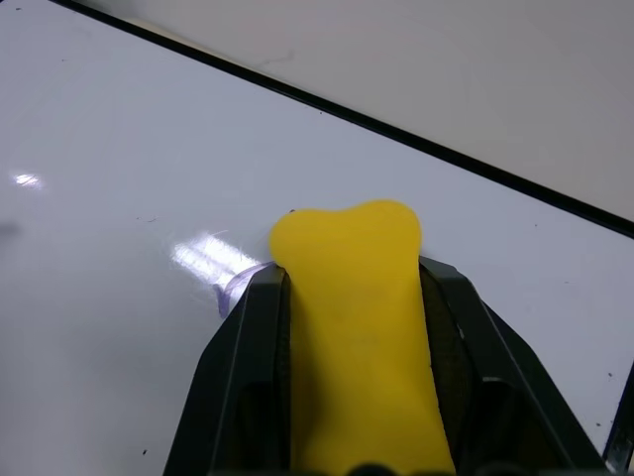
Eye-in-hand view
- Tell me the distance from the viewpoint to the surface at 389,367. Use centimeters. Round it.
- roughly 8 centimeters
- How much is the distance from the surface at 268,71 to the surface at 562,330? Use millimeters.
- roughly 121 millimeters
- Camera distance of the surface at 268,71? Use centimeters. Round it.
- roughly 14 centimeters
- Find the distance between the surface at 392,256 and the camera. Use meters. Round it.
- roughly 0.09 meters
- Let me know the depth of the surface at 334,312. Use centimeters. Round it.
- roughly 9 centimeters
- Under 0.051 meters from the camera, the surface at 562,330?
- no
